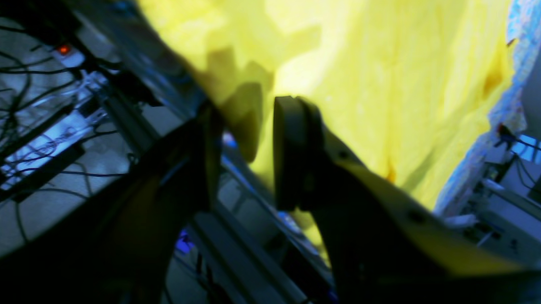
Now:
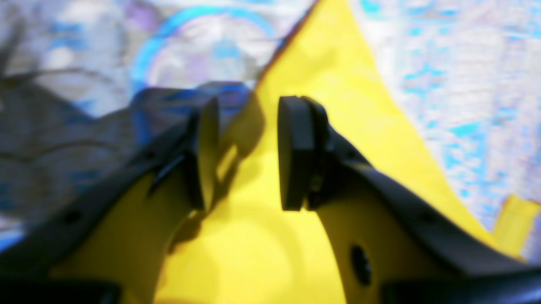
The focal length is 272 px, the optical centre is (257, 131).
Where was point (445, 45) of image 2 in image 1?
out of view
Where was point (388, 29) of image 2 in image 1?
out of view
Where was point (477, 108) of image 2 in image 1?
out of view
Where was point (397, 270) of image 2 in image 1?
on the gripper
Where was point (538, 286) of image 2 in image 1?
on the gripper
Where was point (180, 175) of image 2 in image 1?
on the gripper
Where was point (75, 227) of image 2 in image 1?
on the gripper
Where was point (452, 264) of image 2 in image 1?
on the gripper
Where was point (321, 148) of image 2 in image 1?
on the gripper
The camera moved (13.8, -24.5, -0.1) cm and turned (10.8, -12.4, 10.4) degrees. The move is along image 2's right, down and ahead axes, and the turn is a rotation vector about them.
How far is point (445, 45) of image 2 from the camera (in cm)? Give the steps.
In image 1: out of view, so can't triangulate
Depth ≈ 22.3 cm
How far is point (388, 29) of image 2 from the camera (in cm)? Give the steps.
In image 1: out of view, so can't triangulate
Depth ≈ 18.5 cm
